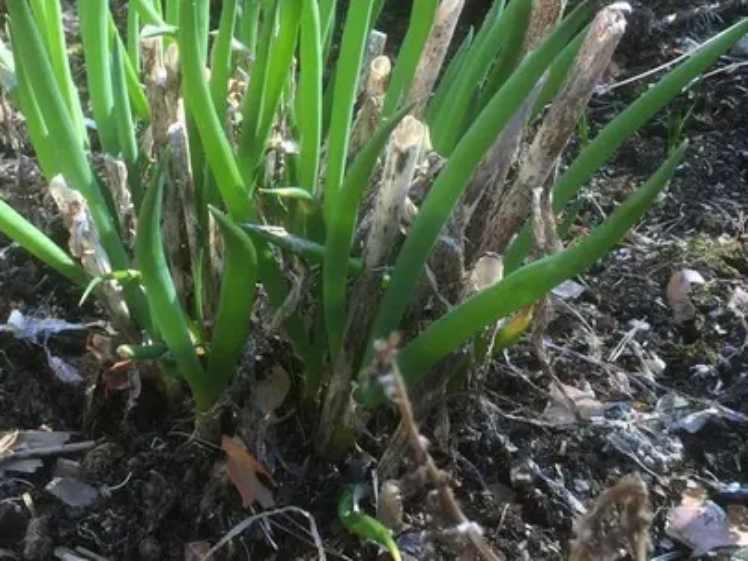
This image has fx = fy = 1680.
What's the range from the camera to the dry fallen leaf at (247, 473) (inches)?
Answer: Around 29.2 in.
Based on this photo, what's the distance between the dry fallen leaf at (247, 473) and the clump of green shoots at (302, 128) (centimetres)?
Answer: About 15.7 cm.
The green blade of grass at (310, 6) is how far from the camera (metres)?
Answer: That's 0.684 m.
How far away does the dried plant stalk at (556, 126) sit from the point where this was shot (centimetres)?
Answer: 69.5 cm or so.
